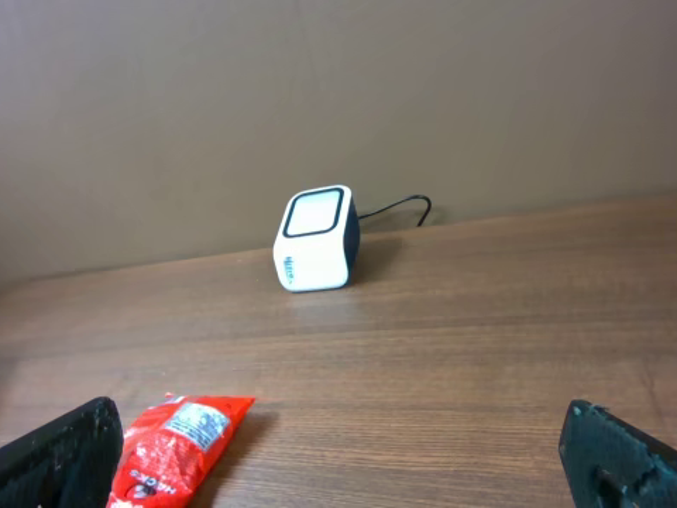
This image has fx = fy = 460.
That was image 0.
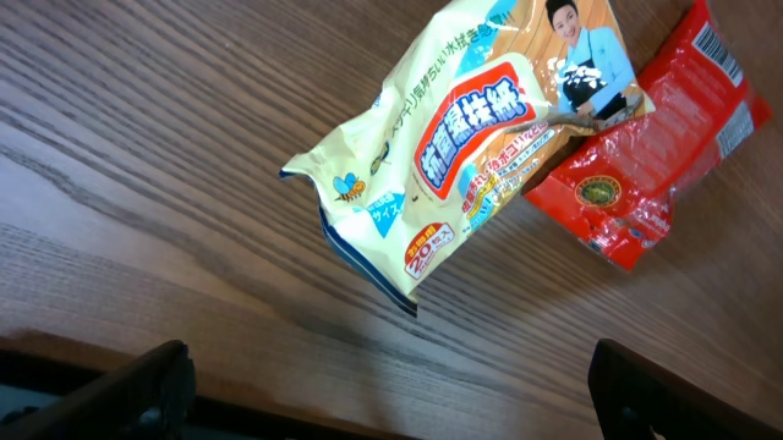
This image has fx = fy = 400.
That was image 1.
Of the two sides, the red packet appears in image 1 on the right.
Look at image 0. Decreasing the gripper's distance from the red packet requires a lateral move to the left.
